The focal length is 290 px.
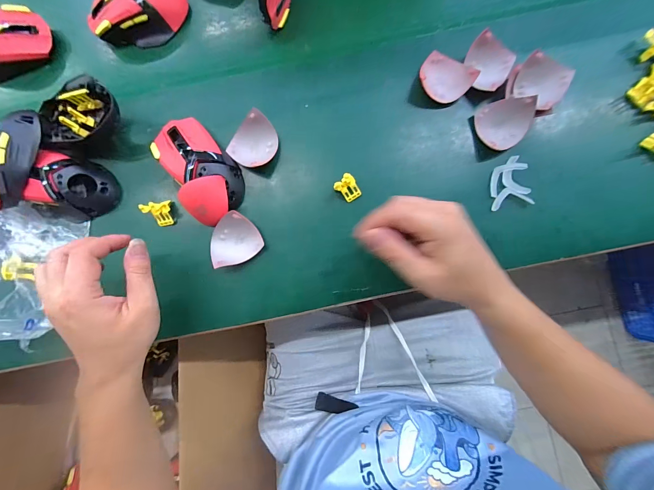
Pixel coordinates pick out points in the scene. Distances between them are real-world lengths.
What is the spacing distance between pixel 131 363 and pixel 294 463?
10.69 inches

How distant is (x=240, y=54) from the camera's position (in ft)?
1.237

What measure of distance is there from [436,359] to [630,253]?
95.3 cm

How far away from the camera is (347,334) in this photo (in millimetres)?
470

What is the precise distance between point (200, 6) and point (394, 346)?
558 millimetres

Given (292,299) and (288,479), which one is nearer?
(292,299)

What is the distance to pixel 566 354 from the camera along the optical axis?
0.266 metres

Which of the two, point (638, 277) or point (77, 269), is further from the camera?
point (638, 277)

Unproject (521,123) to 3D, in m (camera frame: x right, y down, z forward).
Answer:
(0.224, -0.141, 0.332)

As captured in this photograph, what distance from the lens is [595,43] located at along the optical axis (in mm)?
378

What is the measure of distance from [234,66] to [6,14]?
275mm

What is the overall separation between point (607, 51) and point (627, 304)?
0.980 m

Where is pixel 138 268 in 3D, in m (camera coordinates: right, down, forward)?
(-0.182, 0.023, 0.278)

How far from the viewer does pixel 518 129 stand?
33.5 centimetres

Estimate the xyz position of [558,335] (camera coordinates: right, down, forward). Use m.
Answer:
(0.223, 0.088, 0.277)

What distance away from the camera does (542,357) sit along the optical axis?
283 millimetres

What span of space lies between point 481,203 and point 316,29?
0.302 meters

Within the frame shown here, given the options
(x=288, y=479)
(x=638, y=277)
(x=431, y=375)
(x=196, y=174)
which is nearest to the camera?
(x=196, y=174)

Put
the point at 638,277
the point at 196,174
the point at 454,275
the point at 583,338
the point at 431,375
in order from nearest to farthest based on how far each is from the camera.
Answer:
the point at 454,275 → the point at 196,174 → the point at 431,375 → the point at 638,277 → the point at 583,338

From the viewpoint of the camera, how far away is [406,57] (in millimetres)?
363

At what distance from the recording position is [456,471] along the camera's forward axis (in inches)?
12.05

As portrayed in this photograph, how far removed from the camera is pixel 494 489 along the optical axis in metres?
0.271

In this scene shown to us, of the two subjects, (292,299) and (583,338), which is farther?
(583,338)
